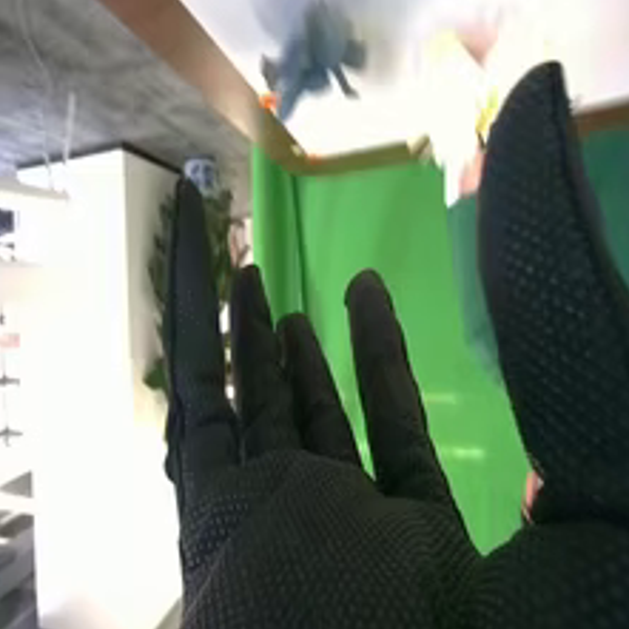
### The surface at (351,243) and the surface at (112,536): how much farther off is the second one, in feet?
3.7

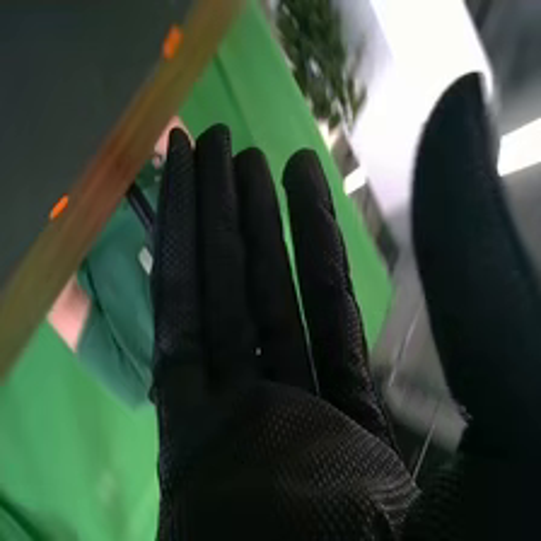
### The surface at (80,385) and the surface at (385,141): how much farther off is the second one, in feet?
5.8

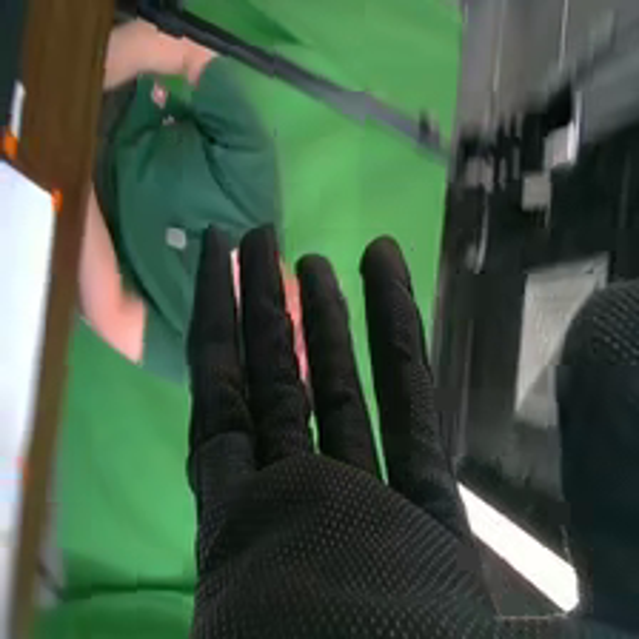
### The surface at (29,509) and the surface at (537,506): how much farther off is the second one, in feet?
4.9

